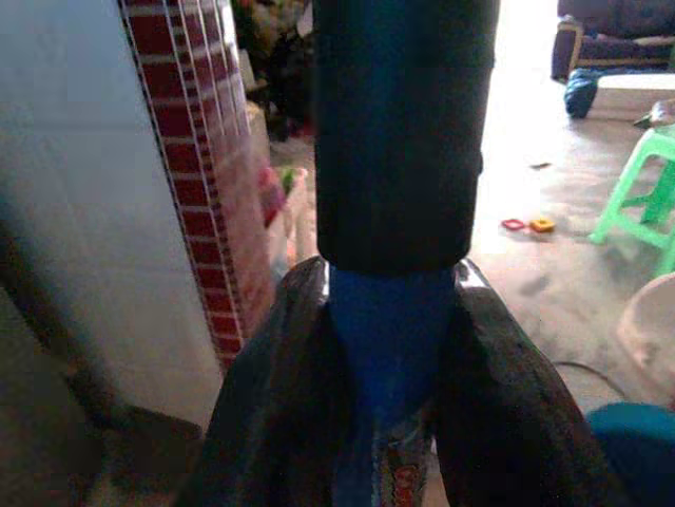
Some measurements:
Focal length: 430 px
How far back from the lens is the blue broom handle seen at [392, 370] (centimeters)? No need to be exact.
7 centimeters, roughly.
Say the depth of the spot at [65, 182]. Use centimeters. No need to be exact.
About 61 centimeters from the camera.
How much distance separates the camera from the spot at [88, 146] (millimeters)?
I'd say 566 millimeters.
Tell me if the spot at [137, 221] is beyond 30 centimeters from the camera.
Yes
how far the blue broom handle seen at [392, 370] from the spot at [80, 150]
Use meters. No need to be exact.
About 0.63 meters.
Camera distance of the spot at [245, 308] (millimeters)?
Its depth is about 696 millimeters.
